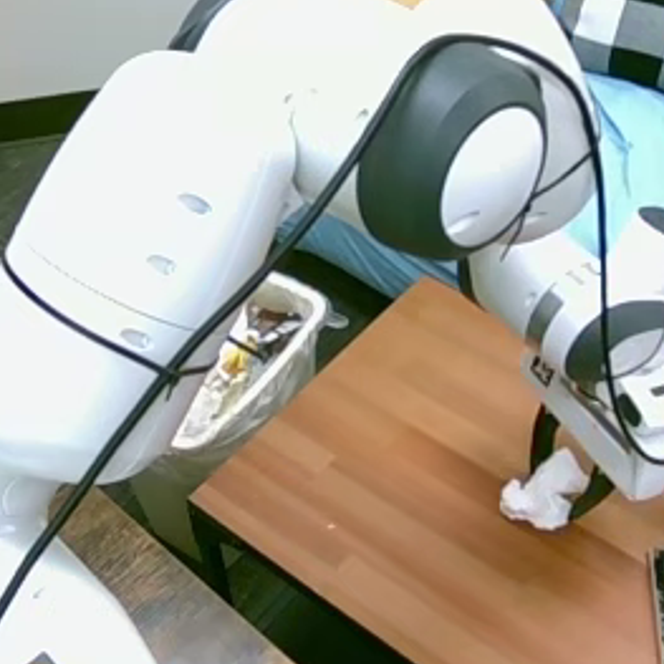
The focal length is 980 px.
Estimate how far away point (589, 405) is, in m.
0.956
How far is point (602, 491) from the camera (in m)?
0.968
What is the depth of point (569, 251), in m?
0.828
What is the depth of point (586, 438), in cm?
96.2
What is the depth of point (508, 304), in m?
0.834
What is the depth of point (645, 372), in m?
0.886
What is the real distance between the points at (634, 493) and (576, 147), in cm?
44.1
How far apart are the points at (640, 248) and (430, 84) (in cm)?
43.4
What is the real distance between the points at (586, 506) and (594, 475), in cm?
3.8
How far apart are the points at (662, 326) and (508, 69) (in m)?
0.422
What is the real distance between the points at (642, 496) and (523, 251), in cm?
26.3
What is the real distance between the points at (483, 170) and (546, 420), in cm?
63.4
